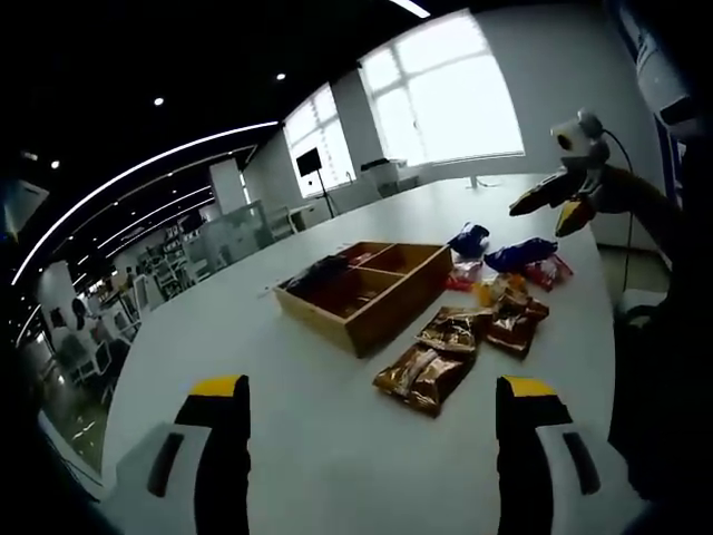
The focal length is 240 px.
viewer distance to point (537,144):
150.6 cm
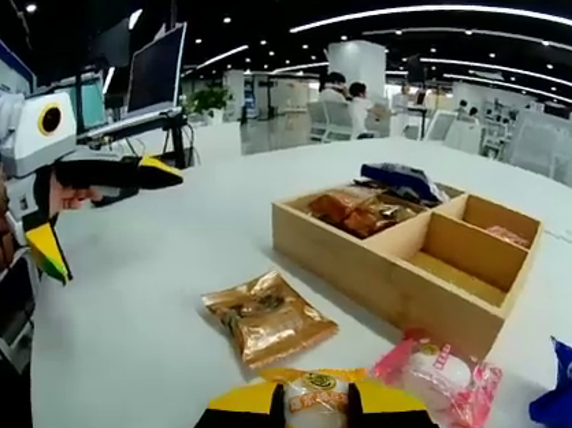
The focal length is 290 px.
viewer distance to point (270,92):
523.1 cm
